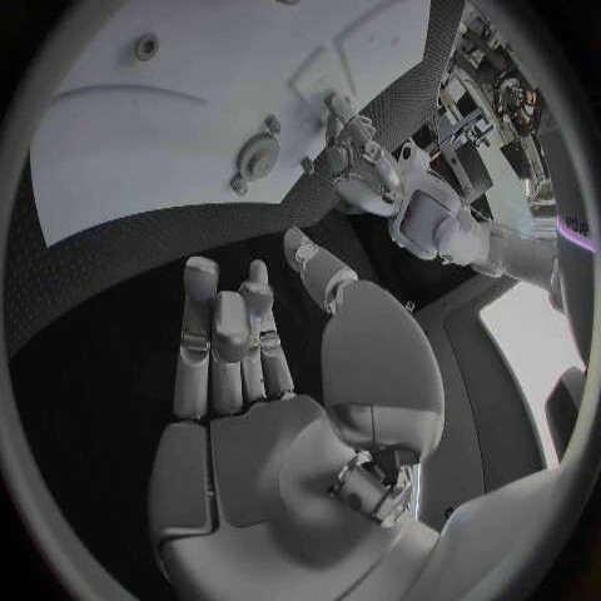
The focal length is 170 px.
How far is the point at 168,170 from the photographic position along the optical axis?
11.7 cm

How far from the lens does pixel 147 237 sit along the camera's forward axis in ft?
0.514

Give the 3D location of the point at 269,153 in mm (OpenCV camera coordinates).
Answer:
(-32, -147, 181)

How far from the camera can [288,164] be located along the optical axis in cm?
25.7

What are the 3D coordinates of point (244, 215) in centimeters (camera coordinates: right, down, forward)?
(-10.0, -13.3, 30.9)

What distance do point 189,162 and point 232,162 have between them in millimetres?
57

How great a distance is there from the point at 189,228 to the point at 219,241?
0.336 ft

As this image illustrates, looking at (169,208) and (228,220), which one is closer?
(169,208)

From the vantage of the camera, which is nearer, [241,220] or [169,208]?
[169,208]

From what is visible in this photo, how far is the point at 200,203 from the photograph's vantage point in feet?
0.629

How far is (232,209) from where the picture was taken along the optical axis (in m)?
0.262

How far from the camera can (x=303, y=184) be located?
36.7cm

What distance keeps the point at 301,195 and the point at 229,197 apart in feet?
0.783

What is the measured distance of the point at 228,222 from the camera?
285mm

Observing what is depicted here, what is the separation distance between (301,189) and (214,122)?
11.56 inches

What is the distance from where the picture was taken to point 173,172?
0.404 feet

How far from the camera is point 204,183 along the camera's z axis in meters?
0.168

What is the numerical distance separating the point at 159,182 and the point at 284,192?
26.3 cm

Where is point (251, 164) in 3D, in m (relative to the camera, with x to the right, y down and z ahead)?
(-0.055, -0.133, 0.179)
